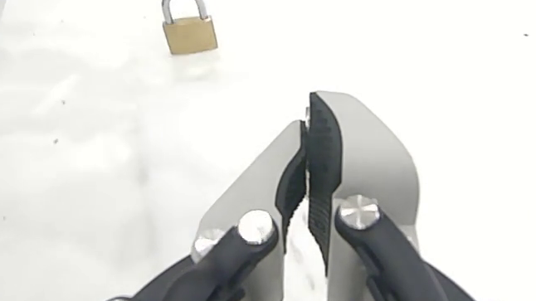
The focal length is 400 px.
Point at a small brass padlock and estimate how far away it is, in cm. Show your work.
Pixel: (187, 33)
Edges: (163, 25), (208, 16)
Size in the image = sqrt((208 - 163)^2 + (25 - 16)^2) = 46 px
True size ≈ 4.2 cm
Depth = focal length * true size / size in the image = 400 * 4.2 / 46 = 36.5 cm
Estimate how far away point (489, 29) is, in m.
0.388
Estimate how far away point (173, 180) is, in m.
0.274
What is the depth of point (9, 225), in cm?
25.4
